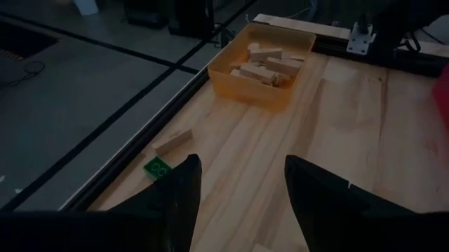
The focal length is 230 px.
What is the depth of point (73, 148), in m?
1.491
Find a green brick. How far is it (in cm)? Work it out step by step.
Location: (156, 168)
Edge pixels: (148, 175), (164, 161)
Apparent span = √((164 - 148)² + (175 - 161)²) = 21 px
Physical span ≈ 3.3 cm
Distance from the camera = focal length · physical span / apparent span = 230 · 3.3 / 21 = 36.1 cm
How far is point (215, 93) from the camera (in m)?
0.522
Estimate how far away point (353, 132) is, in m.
0.436
